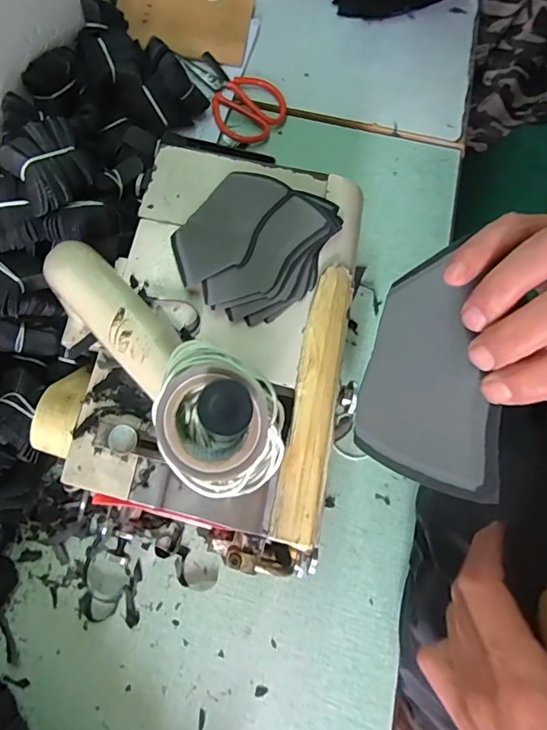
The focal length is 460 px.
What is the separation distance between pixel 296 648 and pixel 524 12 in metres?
0.88

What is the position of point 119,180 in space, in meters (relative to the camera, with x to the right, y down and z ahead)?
(-0.176, -0.211, 0.469)

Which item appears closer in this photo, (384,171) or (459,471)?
(459,471)

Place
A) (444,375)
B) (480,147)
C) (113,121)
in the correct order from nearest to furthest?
(444,375), (113,121), (480,147)

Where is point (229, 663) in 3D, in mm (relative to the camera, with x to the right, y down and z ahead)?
(-52, 279, 502)

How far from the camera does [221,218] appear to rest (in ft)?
1.39

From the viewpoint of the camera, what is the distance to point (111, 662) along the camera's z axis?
483 mm

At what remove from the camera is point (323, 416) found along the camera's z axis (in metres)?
0.42

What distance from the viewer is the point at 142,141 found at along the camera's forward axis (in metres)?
0.51

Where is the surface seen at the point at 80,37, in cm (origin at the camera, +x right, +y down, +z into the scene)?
(-25.0, -42.7, 50.1)

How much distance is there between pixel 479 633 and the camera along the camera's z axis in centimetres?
26.8

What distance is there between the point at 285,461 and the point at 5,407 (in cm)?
27.3

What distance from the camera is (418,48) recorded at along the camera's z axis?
655mm

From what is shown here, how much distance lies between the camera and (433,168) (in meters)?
0.63

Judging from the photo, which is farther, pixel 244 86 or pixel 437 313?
pixel 244 86

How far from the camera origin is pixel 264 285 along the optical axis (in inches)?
16.32

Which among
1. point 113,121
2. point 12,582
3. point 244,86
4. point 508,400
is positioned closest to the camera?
point 508,400

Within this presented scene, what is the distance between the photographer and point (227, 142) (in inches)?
23.34

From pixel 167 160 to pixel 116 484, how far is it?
31.4 cm

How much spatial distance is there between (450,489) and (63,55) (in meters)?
0.57

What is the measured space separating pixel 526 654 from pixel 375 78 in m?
0.66

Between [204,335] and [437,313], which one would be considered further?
[204,335]

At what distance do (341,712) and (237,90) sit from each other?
72.0cm
